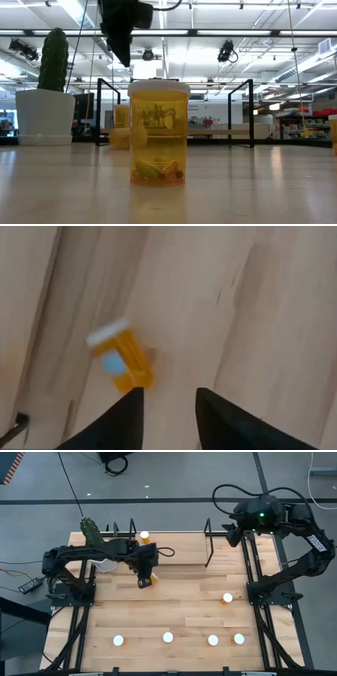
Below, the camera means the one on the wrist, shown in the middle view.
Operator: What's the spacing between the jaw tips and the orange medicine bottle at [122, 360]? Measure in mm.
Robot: 175mm.
